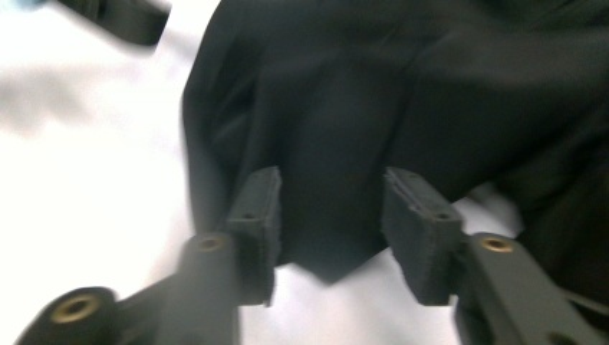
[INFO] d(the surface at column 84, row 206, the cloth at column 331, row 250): 12.8 cm.
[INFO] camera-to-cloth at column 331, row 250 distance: 10.4 cm.
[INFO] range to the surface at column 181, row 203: 14.4 cm.
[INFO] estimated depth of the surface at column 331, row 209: 11.1 cm.
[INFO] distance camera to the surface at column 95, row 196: 15.6 cm.
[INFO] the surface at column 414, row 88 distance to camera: 12.9 cm.
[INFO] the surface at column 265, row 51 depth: 16.1 cm.
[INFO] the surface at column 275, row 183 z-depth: 8.8 cm.
